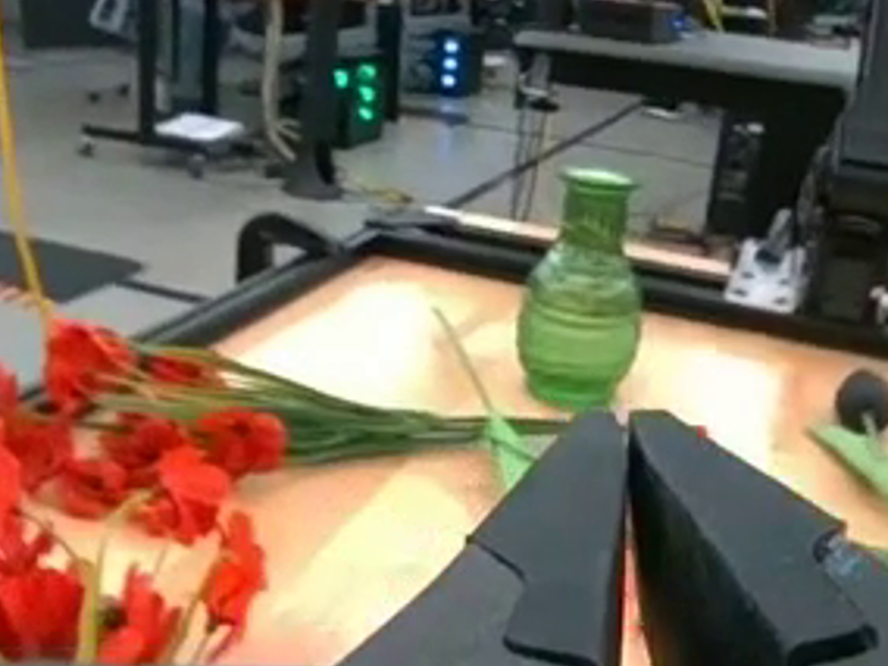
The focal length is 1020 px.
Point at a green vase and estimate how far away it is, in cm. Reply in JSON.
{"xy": [583, 292], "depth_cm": 56.8}
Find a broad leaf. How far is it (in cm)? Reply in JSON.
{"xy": [886, 464], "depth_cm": 52.7}
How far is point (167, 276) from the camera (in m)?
2.959
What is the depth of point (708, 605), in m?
0.075
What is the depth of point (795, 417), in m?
0.578
